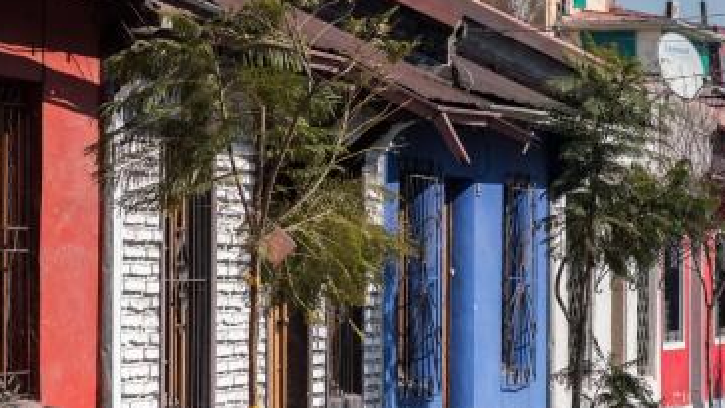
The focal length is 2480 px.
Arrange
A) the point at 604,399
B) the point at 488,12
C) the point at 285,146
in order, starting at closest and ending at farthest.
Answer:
the point at 285,146, the point at 604,399, the point at 488,12

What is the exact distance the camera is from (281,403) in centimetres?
1755

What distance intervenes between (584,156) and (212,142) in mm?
6617

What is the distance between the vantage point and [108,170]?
43.4ft

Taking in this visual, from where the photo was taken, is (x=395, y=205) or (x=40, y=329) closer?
(x=40, y=329)

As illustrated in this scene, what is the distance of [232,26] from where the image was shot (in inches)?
481

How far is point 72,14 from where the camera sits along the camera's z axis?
44.7ft

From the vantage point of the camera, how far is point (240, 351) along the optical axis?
16127 millimetres

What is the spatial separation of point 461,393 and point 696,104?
7181mm

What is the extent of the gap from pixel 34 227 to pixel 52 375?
2.66 feet

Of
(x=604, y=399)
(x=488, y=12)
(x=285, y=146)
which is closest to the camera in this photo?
(x=285, y=146)

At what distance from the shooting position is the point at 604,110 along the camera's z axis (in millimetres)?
18108

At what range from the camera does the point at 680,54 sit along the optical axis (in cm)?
3207

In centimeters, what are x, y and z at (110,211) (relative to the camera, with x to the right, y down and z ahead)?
(-143, 5, 1403)

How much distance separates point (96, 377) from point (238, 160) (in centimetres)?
238

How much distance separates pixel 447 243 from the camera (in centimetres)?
2118

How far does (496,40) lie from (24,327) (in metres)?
13.7

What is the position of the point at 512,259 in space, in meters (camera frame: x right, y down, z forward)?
(1.40, 0.52, 23.18)

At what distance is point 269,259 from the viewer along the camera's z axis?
12.4 metres

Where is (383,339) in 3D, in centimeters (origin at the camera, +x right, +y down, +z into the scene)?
(16, 105, 1923)

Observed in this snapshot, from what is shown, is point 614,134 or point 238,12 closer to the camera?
point 238,12

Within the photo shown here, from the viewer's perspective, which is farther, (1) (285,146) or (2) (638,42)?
(2) (638,42)

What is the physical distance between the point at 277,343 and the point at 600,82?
10.0 feet
